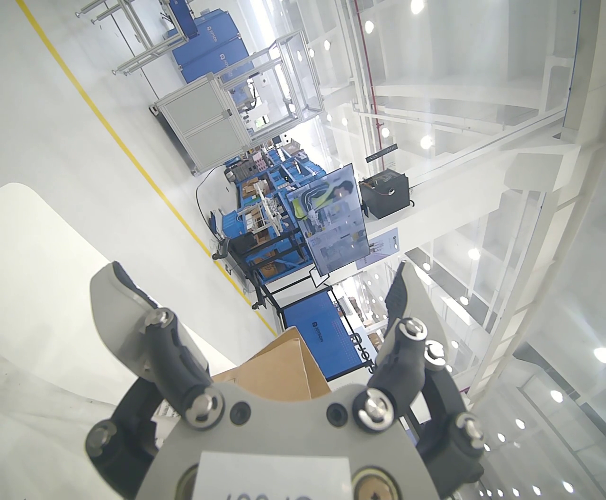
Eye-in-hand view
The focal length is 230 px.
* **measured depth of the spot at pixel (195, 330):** 5.5 feet.
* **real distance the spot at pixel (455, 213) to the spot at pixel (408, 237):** 3.3 feet.
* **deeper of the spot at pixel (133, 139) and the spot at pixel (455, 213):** The spot at pixel (455, 213).
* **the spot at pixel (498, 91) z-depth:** 19.3 feet.
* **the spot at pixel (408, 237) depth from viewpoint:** 13.3 feet.
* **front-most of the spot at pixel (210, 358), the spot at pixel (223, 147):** The spot at pixel (210, 358).
